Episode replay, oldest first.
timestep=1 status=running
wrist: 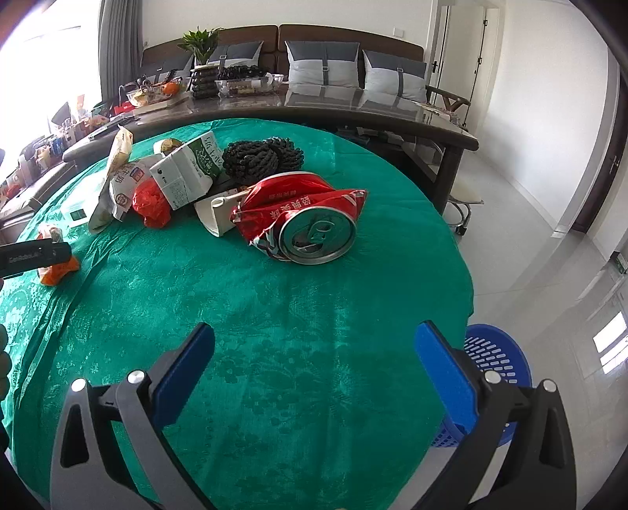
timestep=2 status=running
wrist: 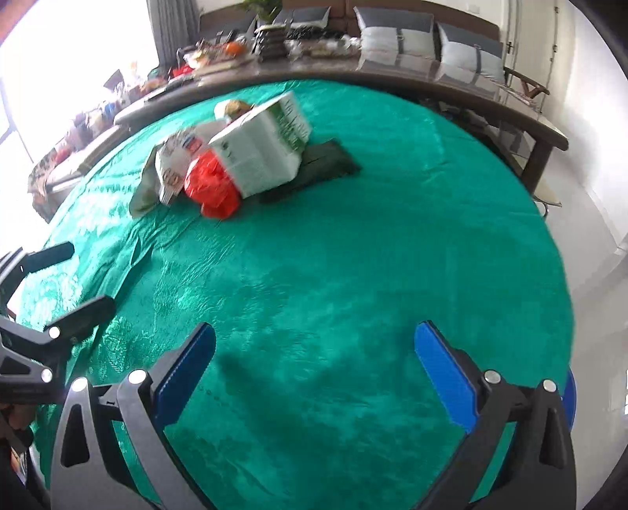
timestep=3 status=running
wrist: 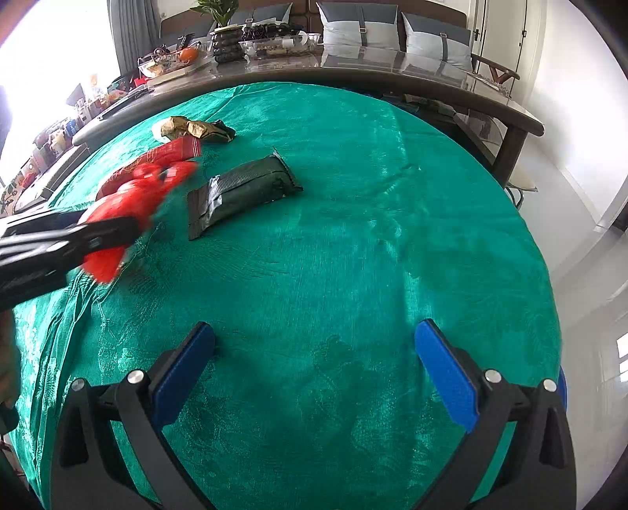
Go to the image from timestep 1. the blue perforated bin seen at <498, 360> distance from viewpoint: 15 inches.
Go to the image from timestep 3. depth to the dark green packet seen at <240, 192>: 6 inches.
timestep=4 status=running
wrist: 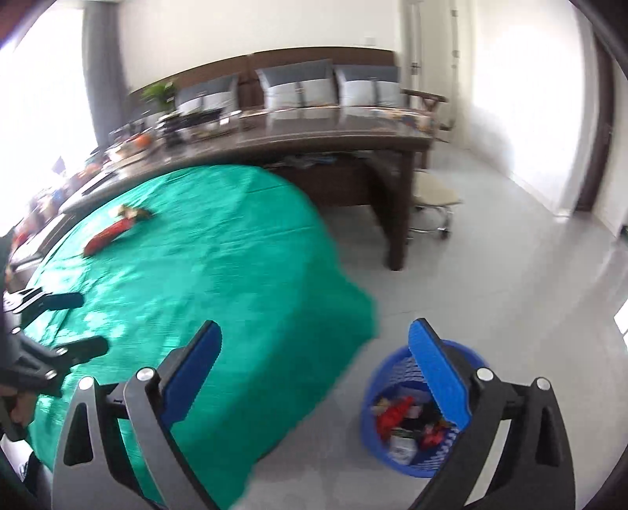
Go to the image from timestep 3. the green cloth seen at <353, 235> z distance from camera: 6 inches.
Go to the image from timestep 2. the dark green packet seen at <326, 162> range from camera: 7 inches.
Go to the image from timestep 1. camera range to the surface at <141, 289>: 6 inches.
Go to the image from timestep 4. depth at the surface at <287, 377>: 7 inches.
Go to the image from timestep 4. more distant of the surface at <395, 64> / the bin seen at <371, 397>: The surface at <395, 64>.
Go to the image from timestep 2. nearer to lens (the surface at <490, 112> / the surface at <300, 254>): The surface at <300, 254>.
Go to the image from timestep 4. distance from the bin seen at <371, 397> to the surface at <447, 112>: 124 inches.
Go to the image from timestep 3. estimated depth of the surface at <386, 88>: 14 inches.
